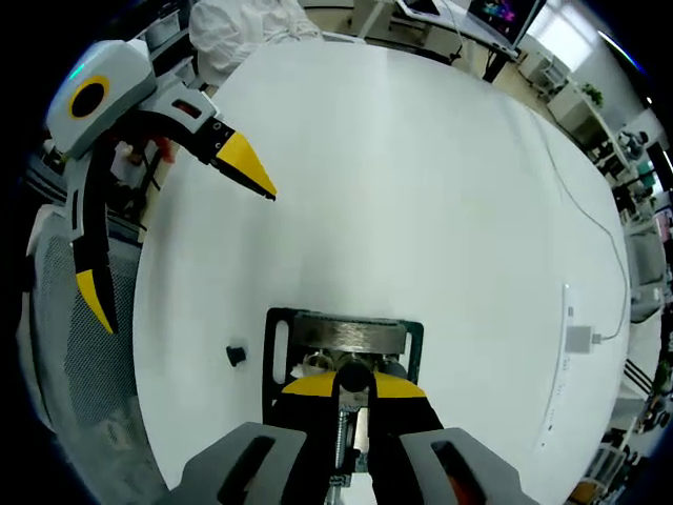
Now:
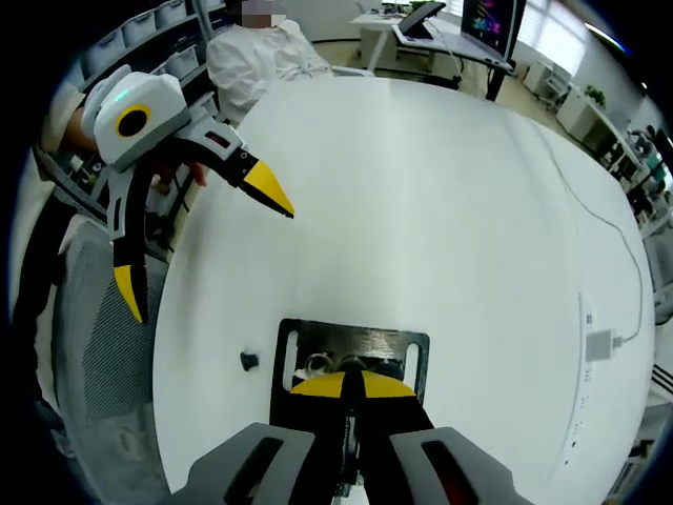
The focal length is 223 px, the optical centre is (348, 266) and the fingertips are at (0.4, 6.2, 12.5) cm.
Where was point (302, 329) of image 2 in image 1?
[291, 319]
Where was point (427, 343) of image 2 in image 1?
[421, 333]
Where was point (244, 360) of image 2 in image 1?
[230, 355]
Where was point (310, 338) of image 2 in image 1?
[301, 331]
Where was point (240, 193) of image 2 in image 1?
[213, 170]
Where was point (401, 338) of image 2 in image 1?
[401, 332]
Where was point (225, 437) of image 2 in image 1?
[218, 436]
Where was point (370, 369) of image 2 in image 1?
[375, 369]
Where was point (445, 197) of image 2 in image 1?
[440, 181]
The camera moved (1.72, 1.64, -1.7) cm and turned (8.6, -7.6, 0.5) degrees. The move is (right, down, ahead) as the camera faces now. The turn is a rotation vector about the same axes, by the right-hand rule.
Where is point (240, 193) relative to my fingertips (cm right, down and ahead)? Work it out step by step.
Match in image 1: (213, 170)
Lens distortion: too large to triangulate
Depth by eye ≈ 25.3 cm
Right of the camera ≈ -13.9 cm
Down from the camera ≈ -9.5 cm
From the fingertips = (right, down, depth) - fingertips = (-13.9, -9.5, 25.3) - (0.4, 6.2, 12.5) = (-14.3, -15.7, 12.8) cm
Between the fingers? no
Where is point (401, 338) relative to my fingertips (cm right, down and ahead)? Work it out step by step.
Match in image 1: (401, 332)
Lens distortion: small
Without the rotation = (401, 332) rotated by (-8.6, 7.6, -0.5) degrees = (439, 374)
Parallax in x = 439 - 401 = 38 px
Pixels from centre = 439 - 348 = 91 px
Depth = (focal length × move right - pixels from centre × move ahead) / parallax = (223 × 1.72 - 91 × (-1.7)) / 38 = (383.56 - (-154.7)) / 38 = 538.26 / 38 = 14.2 cm
Right of the camera ≈ 3.6 cm
Down from the camera ≈ 4.8 cm
From the fingertips = (right, down, depth) - fingertips = (3.6, 4.8, 14.2) - (0.4, 6.2, 12.5) = (3.2, -1.4, 1.7) cm
Between the fingers? no
